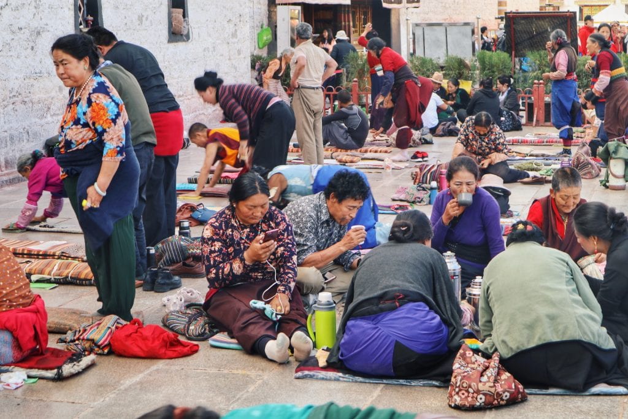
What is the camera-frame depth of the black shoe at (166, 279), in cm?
605.5
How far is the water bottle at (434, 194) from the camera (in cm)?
865.6
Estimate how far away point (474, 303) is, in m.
5.09
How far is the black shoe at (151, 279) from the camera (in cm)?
608.2
